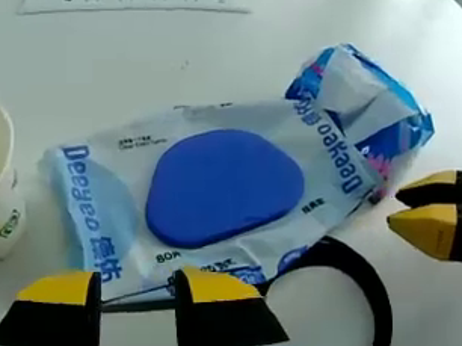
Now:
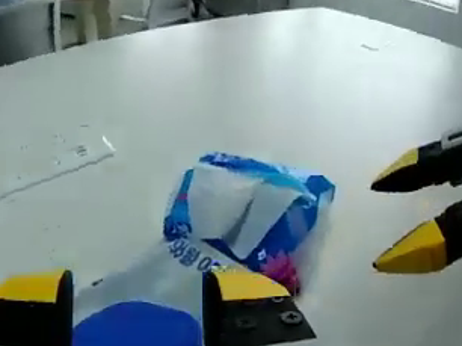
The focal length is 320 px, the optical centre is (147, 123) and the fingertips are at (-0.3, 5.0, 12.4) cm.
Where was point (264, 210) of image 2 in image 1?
[382, 112]
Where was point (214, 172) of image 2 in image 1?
[351, 60]
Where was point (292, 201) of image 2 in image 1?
[405, 116]
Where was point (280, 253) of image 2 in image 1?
[379, 156]
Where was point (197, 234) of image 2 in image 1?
[321, 103]
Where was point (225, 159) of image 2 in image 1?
[360, 54]
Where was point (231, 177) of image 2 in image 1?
[363, 71]
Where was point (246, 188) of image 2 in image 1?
[373, 86]
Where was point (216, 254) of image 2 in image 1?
[334, 127]
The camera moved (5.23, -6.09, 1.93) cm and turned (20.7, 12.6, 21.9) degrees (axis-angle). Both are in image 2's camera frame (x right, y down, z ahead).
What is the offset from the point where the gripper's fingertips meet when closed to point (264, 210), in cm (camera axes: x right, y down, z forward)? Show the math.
In image 1: (382, 112)
Lens distortion: too large to triangulate
Depth ≈ 22.7 cm
Right of the camera ≈ 9.0 cm
Down from the camera ≈ 6.7 cm
Offset = (right, down, depth) − fingertips = (9.0, 6.7, 22.7) − (-0.3, 5.0, 12.4) = (9.3, 1.7, 10.3) cm
Would the fingertips close on that exact spot? no
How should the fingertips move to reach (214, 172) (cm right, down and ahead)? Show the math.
In image 1: (351, 60)
Lens distortion: too large to triangulate
Depth ≈ 26.2 cm
Right of the camera ≈ 5.7 cm
Down from the camera ≈ 4.1 cm
Offset = (right, down, depth) − fingertips = (5.7, 4.1, 26.2) − (-0.3, 5.0, 12.4) = (6.0, -0.9, 13.8) cm
Would the fingertips close on that exact spot? no
